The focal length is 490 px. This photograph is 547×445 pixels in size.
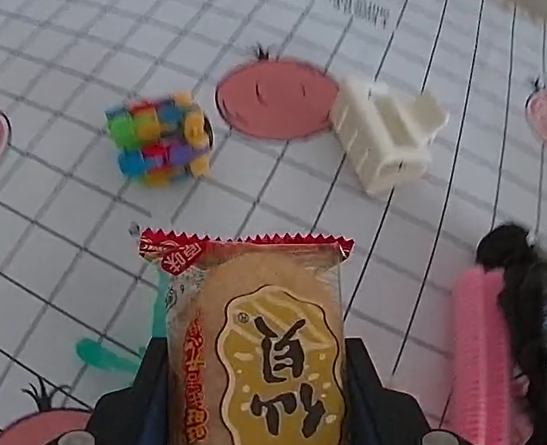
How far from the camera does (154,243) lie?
12.2 cm

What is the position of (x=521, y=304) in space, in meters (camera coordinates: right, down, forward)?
(0.103, 0.033, 0.182)

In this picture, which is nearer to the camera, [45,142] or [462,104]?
[45,142]

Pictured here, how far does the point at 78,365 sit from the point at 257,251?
111 millimetres

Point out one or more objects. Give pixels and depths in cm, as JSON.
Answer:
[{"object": "rice cracker packet", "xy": [267, 429], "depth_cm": 9.3}, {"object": "pink comb", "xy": [482, 357], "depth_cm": 18.5}, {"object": "multicoloured block toy", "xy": [161, 146], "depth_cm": 20.0}]

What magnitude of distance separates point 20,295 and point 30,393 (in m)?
0.044

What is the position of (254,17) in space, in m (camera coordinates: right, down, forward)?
(-0.011, -0.131, 0.294)

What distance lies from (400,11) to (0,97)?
27.0 cm

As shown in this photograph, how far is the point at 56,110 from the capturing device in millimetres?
240

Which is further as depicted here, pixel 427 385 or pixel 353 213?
pixel 353 213

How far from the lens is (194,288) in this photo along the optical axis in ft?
0.368

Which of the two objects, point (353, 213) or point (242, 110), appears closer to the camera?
point (353, 213)

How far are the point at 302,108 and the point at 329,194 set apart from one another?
0.054 metres

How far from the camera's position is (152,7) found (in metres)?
0.287

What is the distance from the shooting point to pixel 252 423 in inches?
3.67

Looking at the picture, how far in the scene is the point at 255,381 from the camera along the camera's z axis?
98 mm

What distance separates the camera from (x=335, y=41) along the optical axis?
0.958 ft

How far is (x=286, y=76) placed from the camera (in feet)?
0.889
